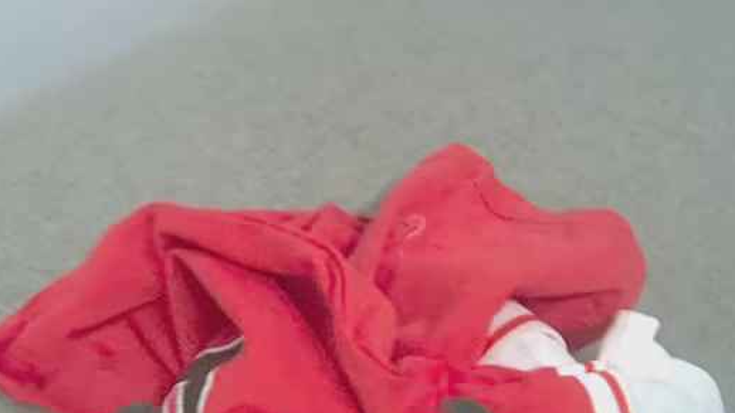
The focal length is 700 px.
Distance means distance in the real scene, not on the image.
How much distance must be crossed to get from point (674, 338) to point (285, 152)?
205mm

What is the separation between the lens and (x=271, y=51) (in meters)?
0.427

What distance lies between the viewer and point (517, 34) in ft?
1.542

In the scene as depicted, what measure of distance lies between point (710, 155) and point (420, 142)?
0.545 ft

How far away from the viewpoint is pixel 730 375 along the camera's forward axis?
1.019 feet

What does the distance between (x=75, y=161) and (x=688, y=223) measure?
12.29 inches

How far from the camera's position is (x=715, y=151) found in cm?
41.7

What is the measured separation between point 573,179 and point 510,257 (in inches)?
5.07

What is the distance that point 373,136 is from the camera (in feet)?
1.253

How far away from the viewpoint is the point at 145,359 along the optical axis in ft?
0.820

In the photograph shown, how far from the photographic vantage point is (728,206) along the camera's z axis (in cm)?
38.6

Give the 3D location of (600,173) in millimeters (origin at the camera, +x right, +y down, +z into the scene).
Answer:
(121, -16, 384)

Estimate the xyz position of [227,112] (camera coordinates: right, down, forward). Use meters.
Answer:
(-0.077, -0.050, 0.384)

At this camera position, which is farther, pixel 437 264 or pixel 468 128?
pixel 468 128

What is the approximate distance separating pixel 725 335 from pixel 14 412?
1.010 ft

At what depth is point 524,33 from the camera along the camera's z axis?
1.545 feet

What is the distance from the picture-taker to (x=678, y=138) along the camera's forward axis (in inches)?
16.49

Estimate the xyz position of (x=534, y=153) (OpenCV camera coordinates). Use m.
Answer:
(0.087, -0.027, 0.388)

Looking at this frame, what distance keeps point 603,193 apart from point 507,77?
99 millimetres
